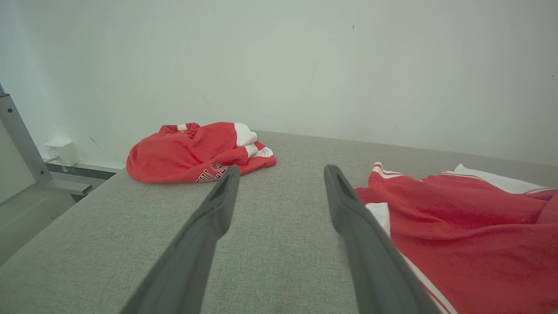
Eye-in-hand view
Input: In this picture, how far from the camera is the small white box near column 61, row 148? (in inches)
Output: 29.1 inches from the camera.
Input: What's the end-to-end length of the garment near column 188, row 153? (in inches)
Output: 9.3 inches, roughly.
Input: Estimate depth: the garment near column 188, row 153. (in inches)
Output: 12.9 inches or so.
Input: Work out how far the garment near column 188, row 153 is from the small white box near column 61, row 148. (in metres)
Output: Estimated: 0.782 metres.
